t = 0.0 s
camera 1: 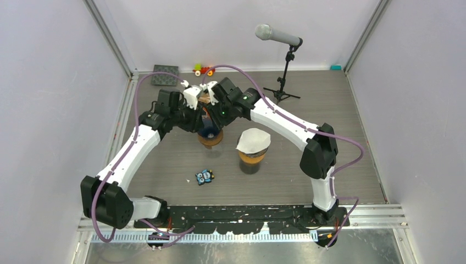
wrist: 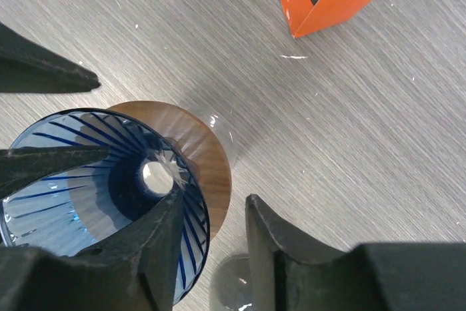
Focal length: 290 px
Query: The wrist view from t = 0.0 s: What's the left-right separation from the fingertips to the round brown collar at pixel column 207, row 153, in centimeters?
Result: For the round brown collar at pixel column 207, row 153: 0.4 cm to the left.
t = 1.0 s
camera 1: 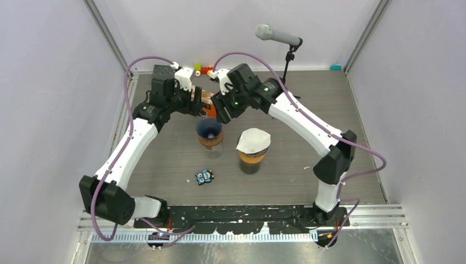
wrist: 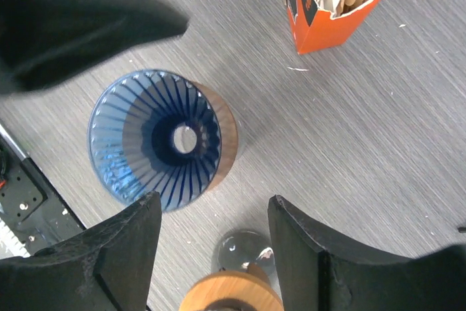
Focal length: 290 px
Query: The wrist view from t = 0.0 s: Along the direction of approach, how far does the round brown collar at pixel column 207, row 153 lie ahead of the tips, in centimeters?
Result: 2.4 cm ahead.
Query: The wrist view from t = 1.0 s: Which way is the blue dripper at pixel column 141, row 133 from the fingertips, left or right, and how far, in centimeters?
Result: Roughly 6.0 cm to the left for the blue dripper at pixel column 141, row 133.
